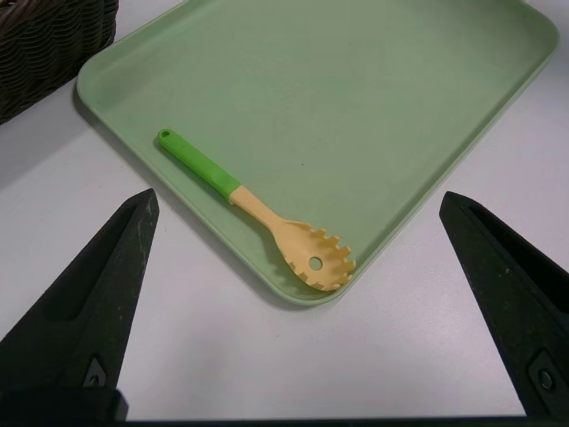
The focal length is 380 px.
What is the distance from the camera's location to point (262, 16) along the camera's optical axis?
35.8cm

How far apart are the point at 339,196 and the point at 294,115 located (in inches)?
3.14

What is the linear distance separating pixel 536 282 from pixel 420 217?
21.4 centimetres

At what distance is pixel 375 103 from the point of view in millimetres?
330

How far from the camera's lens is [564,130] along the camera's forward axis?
0.342 meters

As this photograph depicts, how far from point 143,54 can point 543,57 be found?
0.373m

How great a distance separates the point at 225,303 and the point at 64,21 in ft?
0.711

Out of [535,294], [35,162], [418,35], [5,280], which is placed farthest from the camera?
[418,35]

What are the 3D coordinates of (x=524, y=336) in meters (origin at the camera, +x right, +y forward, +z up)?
(0.053, 0.085, -0.027)

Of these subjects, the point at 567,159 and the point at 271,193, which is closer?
the point at 271,193

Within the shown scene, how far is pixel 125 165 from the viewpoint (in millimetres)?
285

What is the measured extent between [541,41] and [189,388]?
0.442 m

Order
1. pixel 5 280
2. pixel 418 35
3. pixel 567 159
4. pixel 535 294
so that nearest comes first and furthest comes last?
1. pixel 535 294
2. pixel 5 280
3. pixel 567 159
4. pixel 418 35

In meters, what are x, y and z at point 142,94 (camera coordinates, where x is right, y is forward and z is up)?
(-0.117, 0.309, 0.097)

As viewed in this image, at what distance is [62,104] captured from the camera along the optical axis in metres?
0.300

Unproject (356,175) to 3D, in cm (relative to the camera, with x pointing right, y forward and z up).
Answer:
(5.6, 30.0, 2.9)

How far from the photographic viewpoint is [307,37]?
13.88 inches

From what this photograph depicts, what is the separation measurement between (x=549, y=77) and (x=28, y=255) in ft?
1.524

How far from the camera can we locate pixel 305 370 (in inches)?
9.54

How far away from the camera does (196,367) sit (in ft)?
0.774

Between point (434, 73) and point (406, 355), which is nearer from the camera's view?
point (406, 355)

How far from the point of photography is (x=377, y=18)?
1.221ft

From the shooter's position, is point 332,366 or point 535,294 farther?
point 332,366
